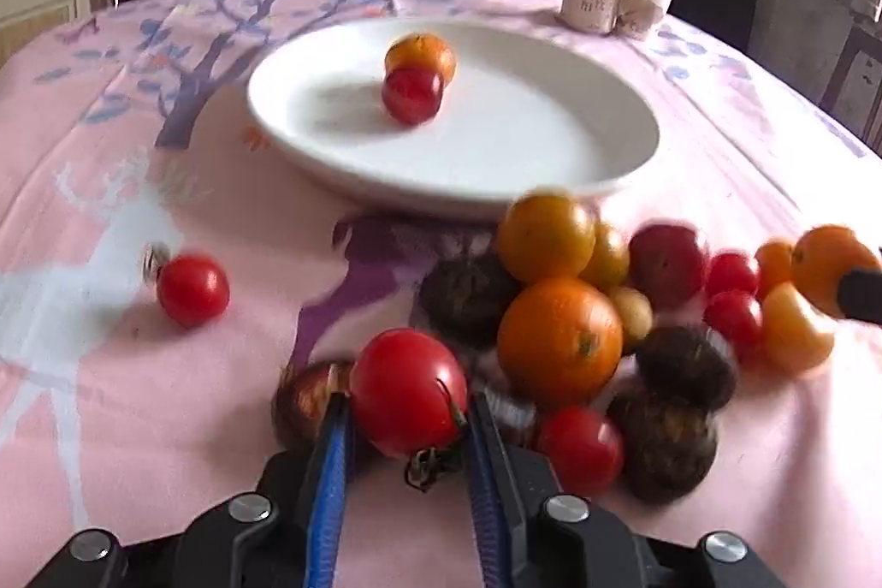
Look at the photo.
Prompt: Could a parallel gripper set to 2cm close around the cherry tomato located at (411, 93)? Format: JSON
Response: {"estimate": false}

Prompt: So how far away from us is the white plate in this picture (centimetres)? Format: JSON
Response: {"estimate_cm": 34.1}

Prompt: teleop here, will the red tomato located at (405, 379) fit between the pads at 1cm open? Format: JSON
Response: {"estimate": false}

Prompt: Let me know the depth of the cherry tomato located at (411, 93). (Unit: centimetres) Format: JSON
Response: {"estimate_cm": 29.3}

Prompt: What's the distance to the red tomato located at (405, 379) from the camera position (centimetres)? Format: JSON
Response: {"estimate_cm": 11.0}

